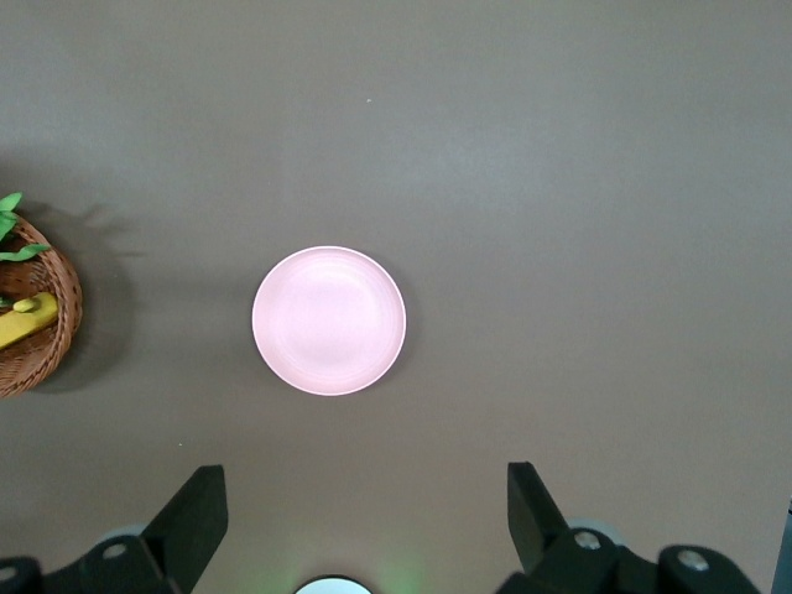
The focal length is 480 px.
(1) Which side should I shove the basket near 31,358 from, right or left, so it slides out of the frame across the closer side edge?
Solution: Right
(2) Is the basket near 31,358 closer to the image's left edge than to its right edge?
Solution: Yes
